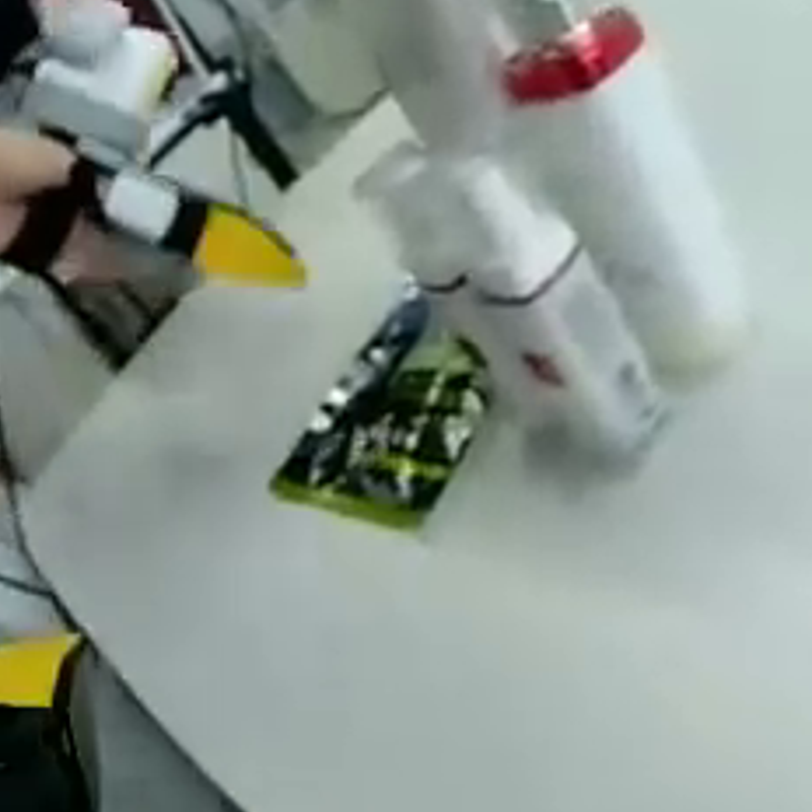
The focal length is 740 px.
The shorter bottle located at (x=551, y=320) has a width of 0.04 m.
